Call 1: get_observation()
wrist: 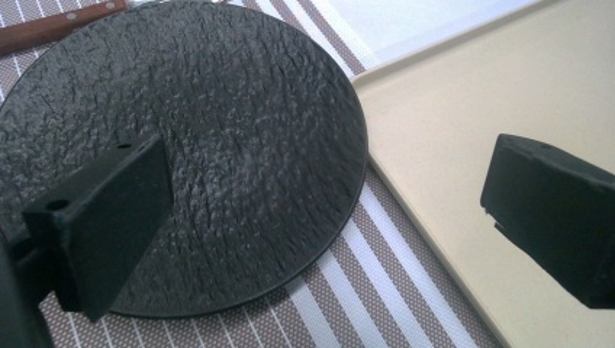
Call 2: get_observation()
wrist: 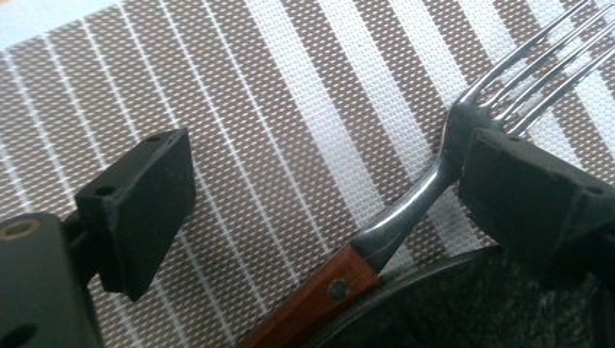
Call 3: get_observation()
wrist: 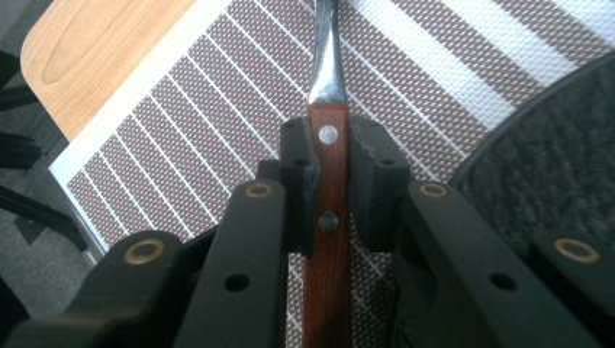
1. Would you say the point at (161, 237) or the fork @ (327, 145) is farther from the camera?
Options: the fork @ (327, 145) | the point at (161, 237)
the fork @ (327, 145)
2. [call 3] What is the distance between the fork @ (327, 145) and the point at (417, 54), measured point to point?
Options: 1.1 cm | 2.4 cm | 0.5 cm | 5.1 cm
5.1 cm
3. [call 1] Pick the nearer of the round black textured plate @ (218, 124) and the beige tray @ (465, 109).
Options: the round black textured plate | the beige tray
the round black textured plate
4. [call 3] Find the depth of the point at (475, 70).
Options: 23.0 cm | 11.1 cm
11.1 cm
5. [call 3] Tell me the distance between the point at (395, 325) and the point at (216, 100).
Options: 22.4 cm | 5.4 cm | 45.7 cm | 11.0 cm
11.0 cm
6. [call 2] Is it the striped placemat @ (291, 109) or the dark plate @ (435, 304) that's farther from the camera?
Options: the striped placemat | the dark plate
the striped placemat
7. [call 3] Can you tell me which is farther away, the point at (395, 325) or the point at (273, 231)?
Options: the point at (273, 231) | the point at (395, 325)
the point at (395, 325)
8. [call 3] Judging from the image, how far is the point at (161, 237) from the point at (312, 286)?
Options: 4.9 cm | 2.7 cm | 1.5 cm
4.9 cm
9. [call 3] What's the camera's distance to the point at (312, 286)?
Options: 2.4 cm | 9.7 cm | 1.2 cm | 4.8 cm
9.7 cm
